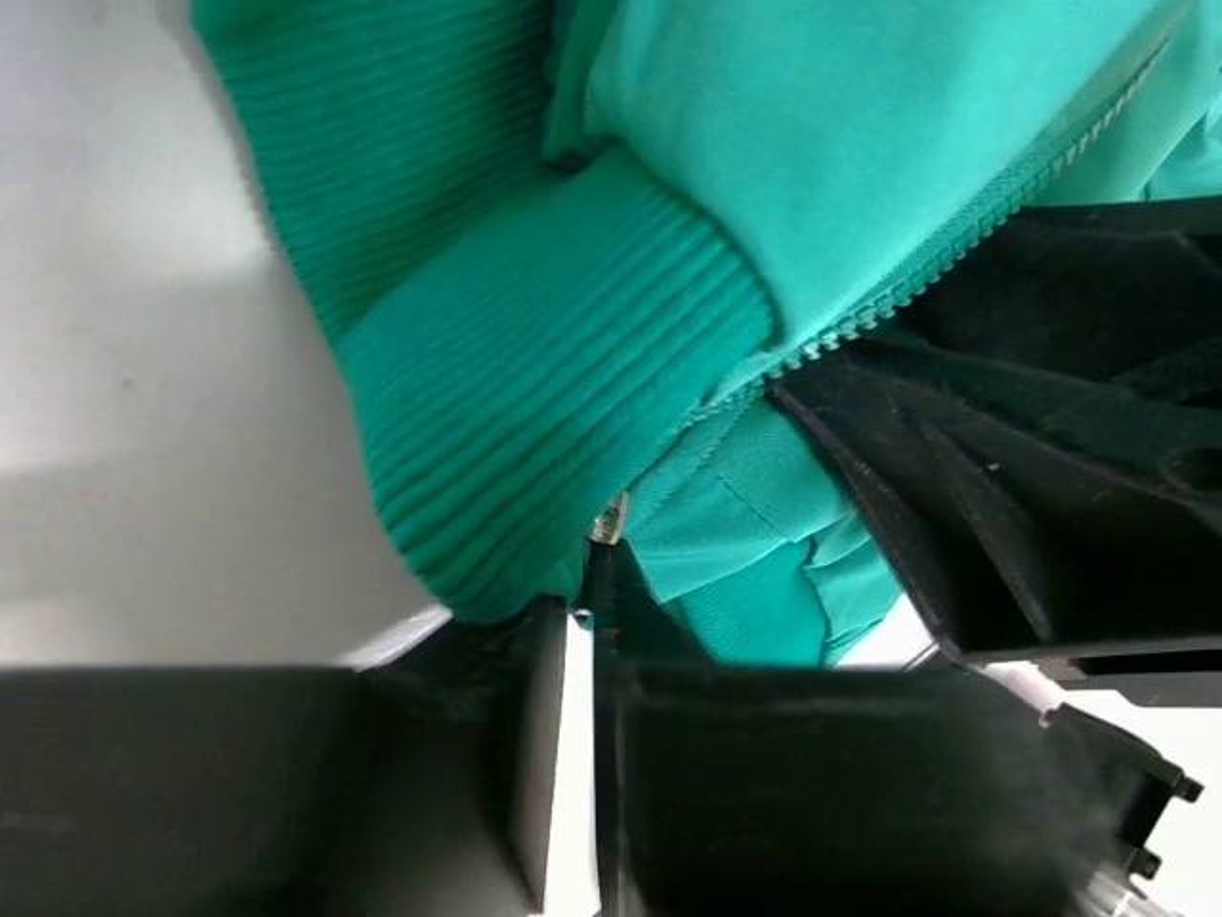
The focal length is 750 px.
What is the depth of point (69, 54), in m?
0.07
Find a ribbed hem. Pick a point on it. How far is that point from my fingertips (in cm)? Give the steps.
Where the fingertips would meet: pixel (580, 549), depth ≈ 14.9 cm
Ribbed hem: pixel (537, 363), depth ≈ 8.6 cm
Ahead = object depth - fingertip depth = 8.6 - 14.9 = -6.3 cm
Right of the fingertips ≈ -0.2 cm
Down from the fingertips ≈ -2.8 cm
Straight-line distance = √(ahead² + right² + down²) = √((-6.3)² + (-0.2)² + (-2.8)²) = 6.9 cm
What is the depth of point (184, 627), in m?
0.10
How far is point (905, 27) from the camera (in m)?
0.08
